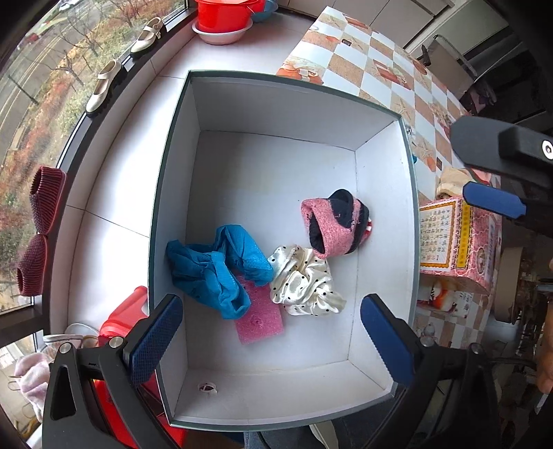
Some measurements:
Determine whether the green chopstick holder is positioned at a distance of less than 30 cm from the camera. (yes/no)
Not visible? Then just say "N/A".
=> N/A
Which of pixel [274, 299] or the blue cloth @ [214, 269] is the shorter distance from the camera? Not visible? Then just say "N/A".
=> blue cloth @ [214, 269]
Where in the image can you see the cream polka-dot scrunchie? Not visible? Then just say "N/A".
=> [304, 283]
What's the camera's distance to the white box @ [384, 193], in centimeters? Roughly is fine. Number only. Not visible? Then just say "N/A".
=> 19
